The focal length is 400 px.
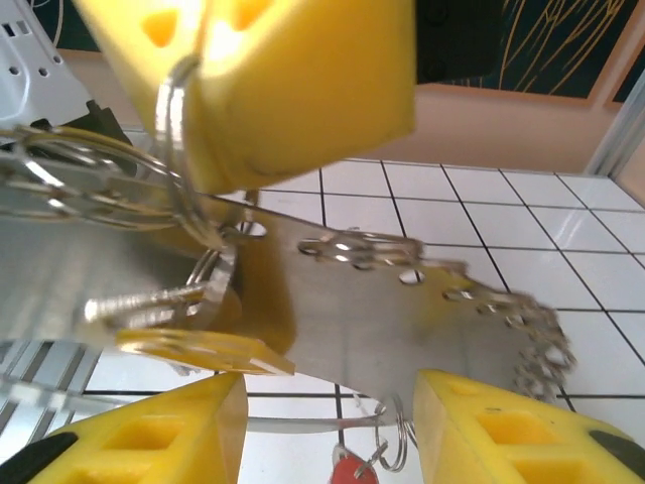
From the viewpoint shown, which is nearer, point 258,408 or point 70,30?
point 258,408

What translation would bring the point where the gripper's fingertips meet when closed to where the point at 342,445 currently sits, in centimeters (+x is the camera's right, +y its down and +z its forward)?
(1.3, 11.2, 19.9)

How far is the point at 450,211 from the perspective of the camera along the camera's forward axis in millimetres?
550

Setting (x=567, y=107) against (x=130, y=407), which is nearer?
(x=130, y=407)

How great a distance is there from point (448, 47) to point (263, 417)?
27.8 cm

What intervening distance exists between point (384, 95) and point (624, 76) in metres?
0.78

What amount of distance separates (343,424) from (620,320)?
0.33 meters

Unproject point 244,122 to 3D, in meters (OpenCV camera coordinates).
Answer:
(-0.009, -0.014, 0.046)

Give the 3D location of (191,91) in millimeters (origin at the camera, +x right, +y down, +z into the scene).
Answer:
(-15, -17, 44)

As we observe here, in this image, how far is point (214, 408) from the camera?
0.236ft

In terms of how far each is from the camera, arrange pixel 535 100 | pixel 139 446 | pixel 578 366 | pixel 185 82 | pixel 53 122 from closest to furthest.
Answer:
pixel 185 82, pixel 139 446, pixel 53 122, pixel 578 366, pixel 535 100

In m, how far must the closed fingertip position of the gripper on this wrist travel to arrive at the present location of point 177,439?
0.04

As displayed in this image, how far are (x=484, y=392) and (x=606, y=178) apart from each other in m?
0.76

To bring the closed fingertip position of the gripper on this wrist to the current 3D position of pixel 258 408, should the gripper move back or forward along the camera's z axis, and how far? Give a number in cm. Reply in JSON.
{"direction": "forward", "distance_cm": 21.5}

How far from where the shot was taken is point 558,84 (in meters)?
0.63

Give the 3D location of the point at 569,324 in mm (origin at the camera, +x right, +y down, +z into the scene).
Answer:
(256, 81, 408)

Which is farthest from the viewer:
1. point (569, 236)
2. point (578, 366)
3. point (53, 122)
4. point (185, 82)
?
point (569, 236)

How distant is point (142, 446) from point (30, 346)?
0.34 meters

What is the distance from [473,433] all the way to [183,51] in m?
0.07

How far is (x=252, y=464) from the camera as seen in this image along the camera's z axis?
277 millimetres

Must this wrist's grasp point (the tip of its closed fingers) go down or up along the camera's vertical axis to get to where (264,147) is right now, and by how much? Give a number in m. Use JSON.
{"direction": "up", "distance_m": 0.047}

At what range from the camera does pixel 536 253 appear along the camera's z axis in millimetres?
494

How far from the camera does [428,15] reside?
0.10 metres

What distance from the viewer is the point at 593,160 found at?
28.32 inches

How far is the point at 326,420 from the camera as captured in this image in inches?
11.86

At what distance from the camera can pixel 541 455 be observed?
0.06 metres

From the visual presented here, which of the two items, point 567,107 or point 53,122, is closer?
point 53,122
